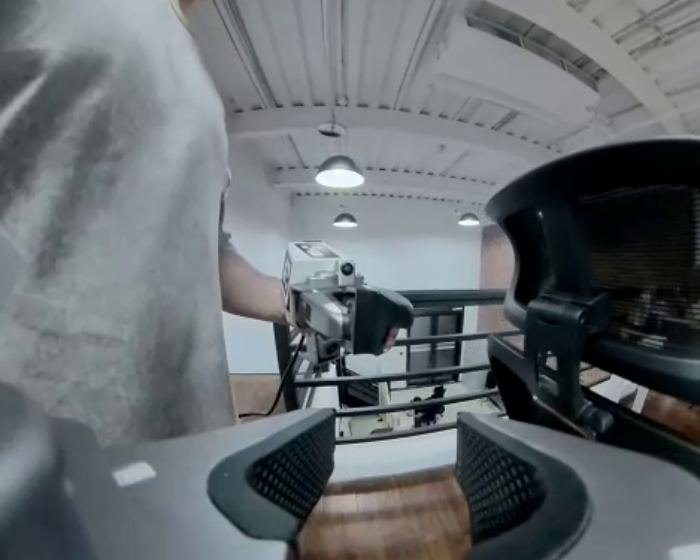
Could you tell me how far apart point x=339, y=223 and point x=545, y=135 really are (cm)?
398 cm
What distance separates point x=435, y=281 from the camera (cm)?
640 cm
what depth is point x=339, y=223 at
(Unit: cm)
482 cm
